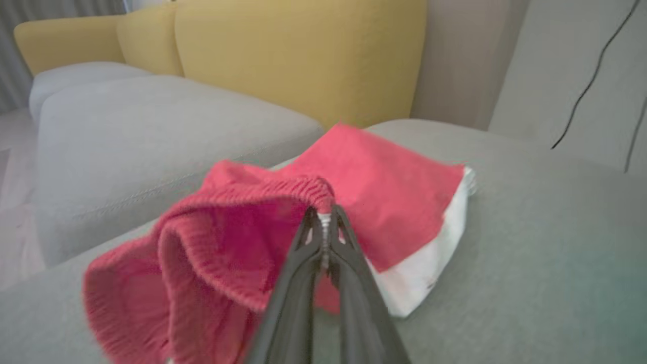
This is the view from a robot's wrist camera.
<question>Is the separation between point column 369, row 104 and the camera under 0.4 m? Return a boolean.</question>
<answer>false</answer>
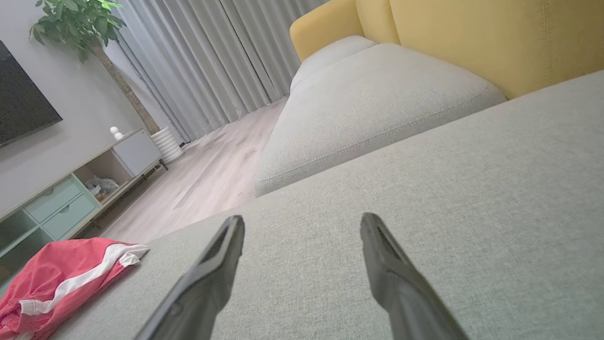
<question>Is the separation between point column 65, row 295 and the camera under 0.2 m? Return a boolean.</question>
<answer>false</answer>
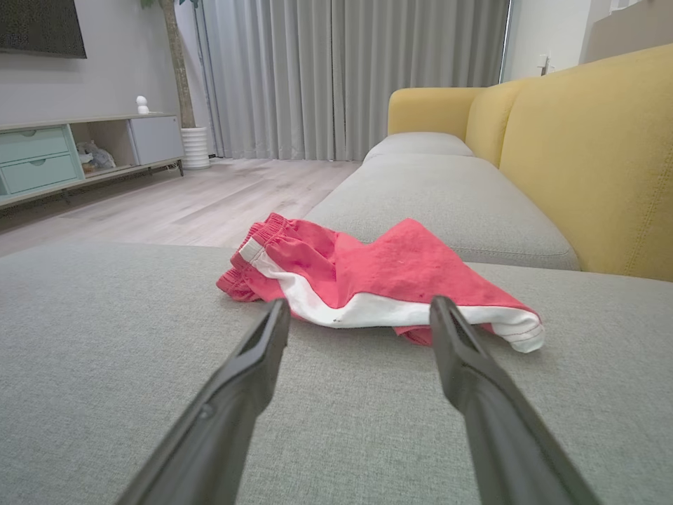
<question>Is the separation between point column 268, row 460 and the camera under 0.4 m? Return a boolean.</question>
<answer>true</answer>
